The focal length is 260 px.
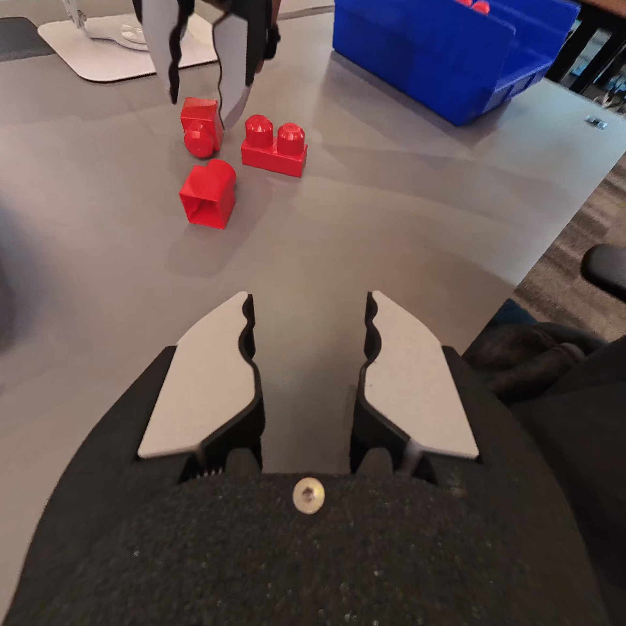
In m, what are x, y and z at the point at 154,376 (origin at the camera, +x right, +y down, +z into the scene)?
(-0.048, 0.019, 0.079)

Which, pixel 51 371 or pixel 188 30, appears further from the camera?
pixel 188 30

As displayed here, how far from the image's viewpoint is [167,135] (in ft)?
0.934

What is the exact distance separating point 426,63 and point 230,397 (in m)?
0.495

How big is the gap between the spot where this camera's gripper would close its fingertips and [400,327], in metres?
0.057

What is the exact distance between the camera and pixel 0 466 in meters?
0.140

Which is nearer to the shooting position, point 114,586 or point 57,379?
point 114,586

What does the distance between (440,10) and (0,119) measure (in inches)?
19.54

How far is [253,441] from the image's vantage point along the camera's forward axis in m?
0.075

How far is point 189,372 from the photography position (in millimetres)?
80

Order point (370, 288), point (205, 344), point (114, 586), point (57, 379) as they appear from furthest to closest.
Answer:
point (370, 288) > point (57, 379) > point (205, 344) > point (114, 586)

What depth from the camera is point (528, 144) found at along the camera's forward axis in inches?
14.92

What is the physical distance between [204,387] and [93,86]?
1.420 feet

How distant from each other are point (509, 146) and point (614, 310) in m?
1.439

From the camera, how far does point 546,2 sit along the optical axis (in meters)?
0.377

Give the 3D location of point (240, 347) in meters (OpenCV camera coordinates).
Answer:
(-0.025, 0.012, 0.090)

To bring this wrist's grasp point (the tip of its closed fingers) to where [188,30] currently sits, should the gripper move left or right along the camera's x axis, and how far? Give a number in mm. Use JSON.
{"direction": "left", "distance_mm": 188}

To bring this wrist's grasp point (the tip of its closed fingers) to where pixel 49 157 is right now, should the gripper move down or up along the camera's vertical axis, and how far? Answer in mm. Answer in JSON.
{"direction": "up", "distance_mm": 137}

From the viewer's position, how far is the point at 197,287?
20.5 cm

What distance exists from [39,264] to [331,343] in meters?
0.225

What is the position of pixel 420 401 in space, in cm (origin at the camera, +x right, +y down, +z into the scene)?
(2.9, 2.4, 7.1)

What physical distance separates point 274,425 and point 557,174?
0.473 metres

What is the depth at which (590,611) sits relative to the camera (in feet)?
0.130

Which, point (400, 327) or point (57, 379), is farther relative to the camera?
point (57, 379)

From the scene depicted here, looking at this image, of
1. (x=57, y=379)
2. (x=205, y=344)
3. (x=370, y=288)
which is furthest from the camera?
(x=370, y=288)

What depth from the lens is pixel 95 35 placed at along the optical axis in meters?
0.346

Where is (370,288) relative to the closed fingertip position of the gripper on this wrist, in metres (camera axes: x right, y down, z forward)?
(0.050, -0.012, 0.083)
